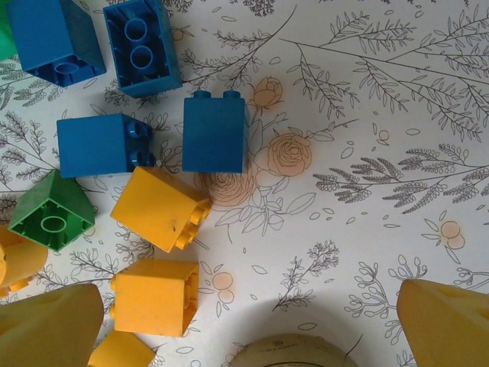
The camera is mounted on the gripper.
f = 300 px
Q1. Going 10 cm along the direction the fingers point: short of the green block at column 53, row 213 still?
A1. no

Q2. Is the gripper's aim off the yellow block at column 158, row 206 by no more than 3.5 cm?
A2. no

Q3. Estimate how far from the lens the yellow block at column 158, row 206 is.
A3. Looks like 15.7 cm.

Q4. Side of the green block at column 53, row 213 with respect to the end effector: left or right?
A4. Easy: left.

